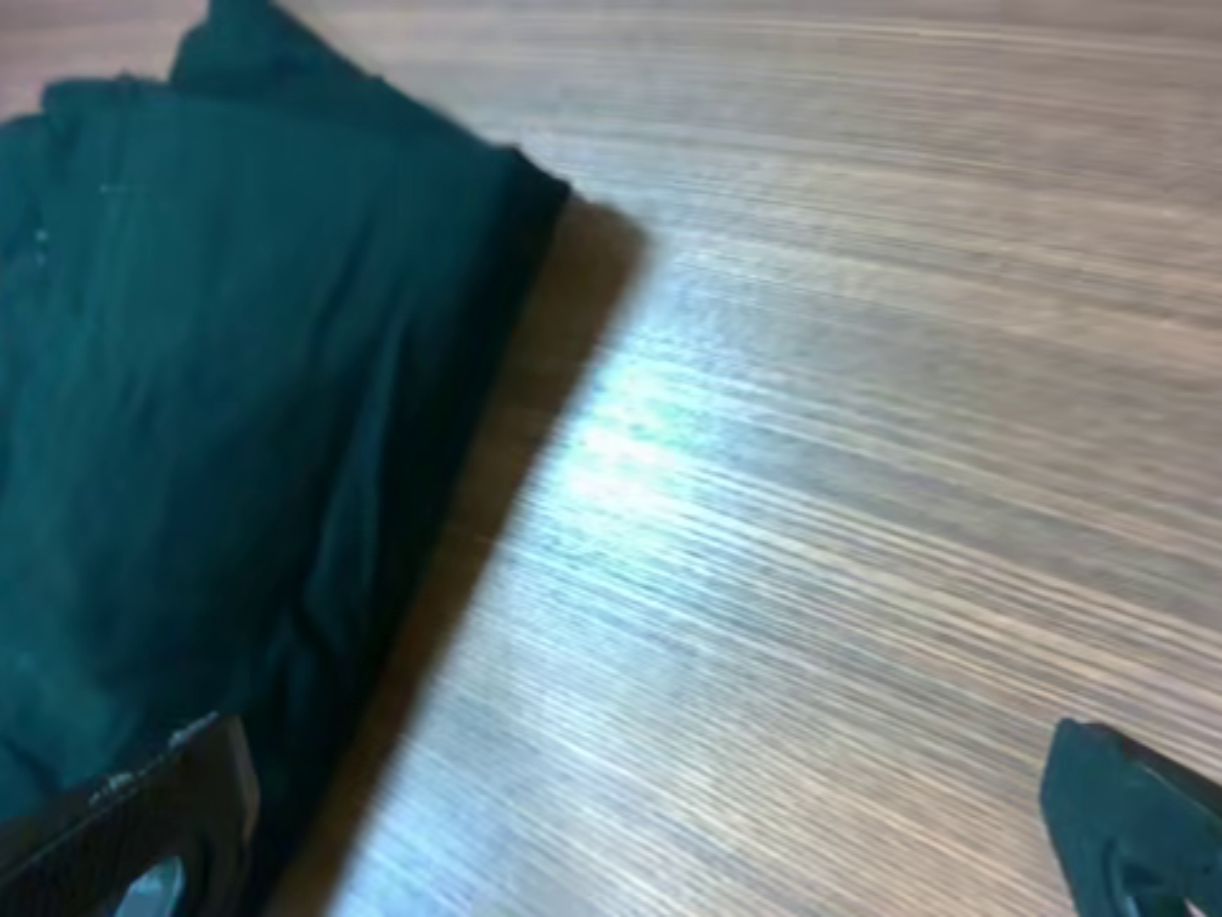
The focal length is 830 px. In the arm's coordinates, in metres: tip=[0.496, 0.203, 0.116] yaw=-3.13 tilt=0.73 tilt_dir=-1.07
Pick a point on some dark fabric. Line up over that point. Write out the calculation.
Dark fabric: pixel (151, 505)
Going straight down, the gripper lands at: (858, 685)
Gap right in the picture ≈ -0.187 m
Gap up in the picture ≈ 0.046 m
Picture right, in the arm's axes = (cos(yaw), sin(yaw)) = (cos(-3.13), sin(-3.13)) = (-1.000, -0.012)
Picture up, in the arm's axes = (-sin(yaw), cos(yaw)) = (0.012, -1.000)
Move = gap right × picture right + gap up × picture up = -0.187 × (-1.000, -0.012) + 0.046 × (0.012, -1.000) = (0.188, -0.044) m
New position = tip + move = (0.496, 0.203) + (0.188, -0.044) = (0.684, 0.159) m
Length of the move = √(0.188² + (-0.044)²) = 0.193 m
Already lined up (within 0.02 m)? 0.193 ≥ 0.02, so no
